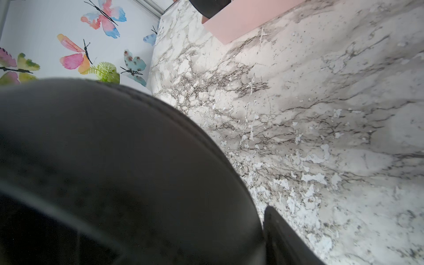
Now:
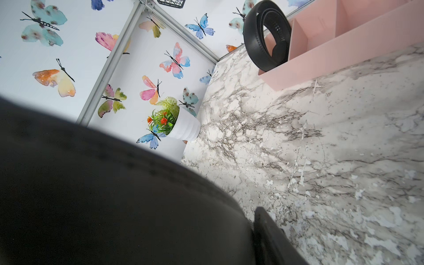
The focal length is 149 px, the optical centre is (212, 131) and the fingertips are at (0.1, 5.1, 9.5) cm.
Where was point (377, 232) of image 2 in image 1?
[311, 169]
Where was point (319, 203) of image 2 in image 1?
[267, 154]
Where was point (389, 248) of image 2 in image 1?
[319, 180]
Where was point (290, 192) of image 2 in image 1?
[242, 148]
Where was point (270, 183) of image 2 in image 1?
[224, 143]
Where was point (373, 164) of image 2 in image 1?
[309, 109]
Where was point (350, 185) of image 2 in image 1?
[291, 132]
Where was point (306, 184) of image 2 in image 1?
[255, 138]
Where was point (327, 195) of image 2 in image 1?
[273, 145]
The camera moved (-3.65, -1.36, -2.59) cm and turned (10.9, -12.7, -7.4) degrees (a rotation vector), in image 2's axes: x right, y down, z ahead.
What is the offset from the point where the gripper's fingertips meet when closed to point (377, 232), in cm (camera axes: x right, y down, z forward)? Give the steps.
Match in image 1: (311, 169)
Lens distortion: small
With the camera's turn undone = (311, 169) rotated by (-10.9, 12.7, 7.4) degrees = (371, 233)
Shift in x = 371 - 377 = -6 px, too small to triangulate
Depth ≈ 17.3 cm
Right of the camera ≈ 19.3 cm
Down from the camera ≈ 11.1 cm
From the fingertips = (right, down, depth) - fingertips = (19.3, 11.1, 17.3) - (0.1, 5.1, 9.5) = (19.2, 6.0, 7.8) cm
Is that point where the fingertips would close? no
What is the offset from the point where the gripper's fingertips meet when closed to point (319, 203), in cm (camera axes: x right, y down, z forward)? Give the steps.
Match in image 1: (267, 154)
Lens distortion: small, but non-square pixels can throw off triangulation
Depth ≈ 22.6 cm
Right of the camera ≈ 16.3 cm
Down from the camera ≈ 10.3 cm
From the fingertips = (right, down, depth) - fingertips = (16.3, 10.3, 22.6) - (0.1, 5.1, 9.5) = (16.2, 5.2, 13.1) cm
Is that point where the fingertips would close? no
